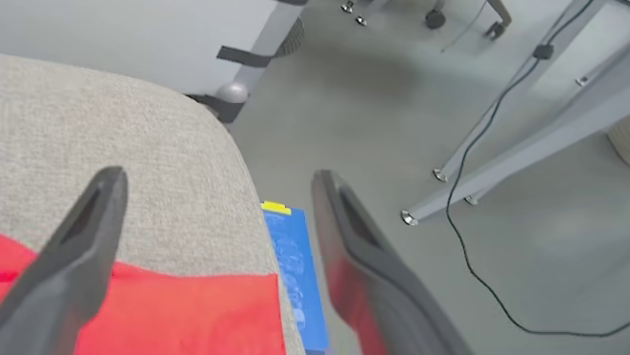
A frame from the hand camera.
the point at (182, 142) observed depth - 34.7 cm
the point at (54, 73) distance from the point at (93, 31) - 16.5 cm
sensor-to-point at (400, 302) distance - 8.2 cm
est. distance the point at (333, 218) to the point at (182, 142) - 27.2 cm
